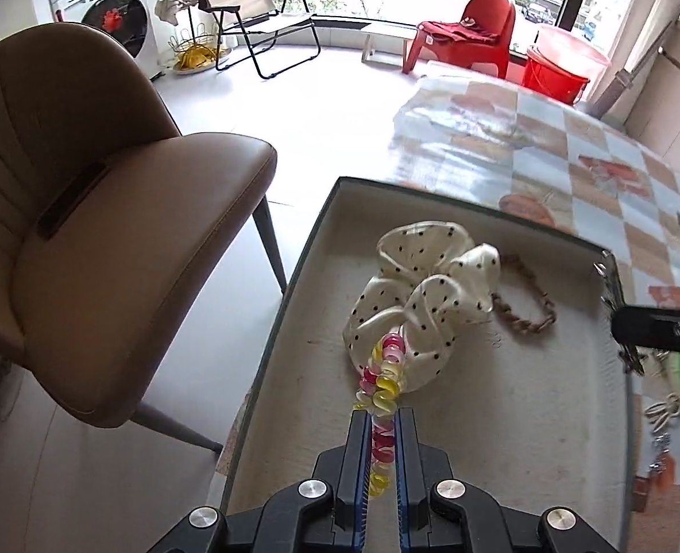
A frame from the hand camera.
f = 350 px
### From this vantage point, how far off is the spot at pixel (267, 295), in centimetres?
89.4 centimetres

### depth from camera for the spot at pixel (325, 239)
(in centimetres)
22.6 centimetres

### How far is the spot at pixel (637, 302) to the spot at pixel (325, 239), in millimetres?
263 millimetres

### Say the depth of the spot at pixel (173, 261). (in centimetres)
40.3 centimetres

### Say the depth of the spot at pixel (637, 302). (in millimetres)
223 millimetres

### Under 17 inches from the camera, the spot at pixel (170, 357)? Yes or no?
No

